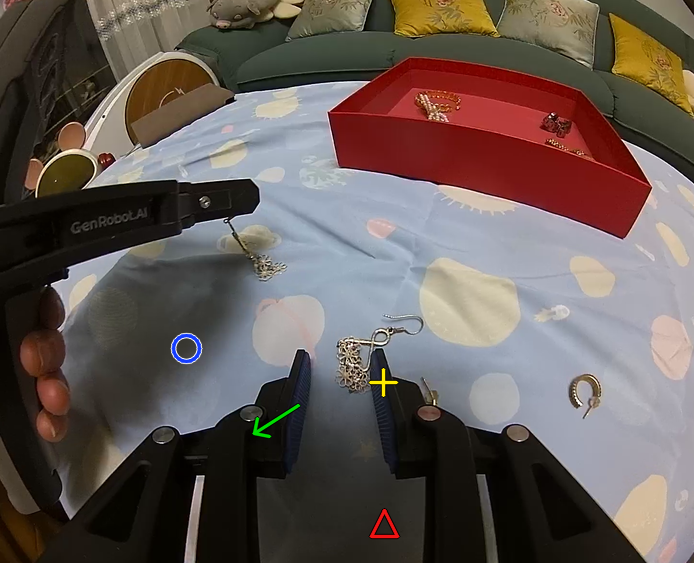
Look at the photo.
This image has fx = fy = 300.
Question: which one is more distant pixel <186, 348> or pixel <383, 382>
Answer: It's pixel <186, 348>.

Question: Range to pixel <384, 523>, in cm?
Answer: 8.4 cm from the camera.

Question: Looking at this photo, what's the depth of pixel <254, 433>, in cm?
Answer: That's 6.9 cm.

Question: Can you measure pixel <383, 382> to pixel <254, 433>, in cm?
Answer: Roughly 4.6 cm.

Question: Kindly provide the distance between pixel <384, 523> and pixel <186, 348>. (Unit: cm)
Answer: About 13.3 cm apart.

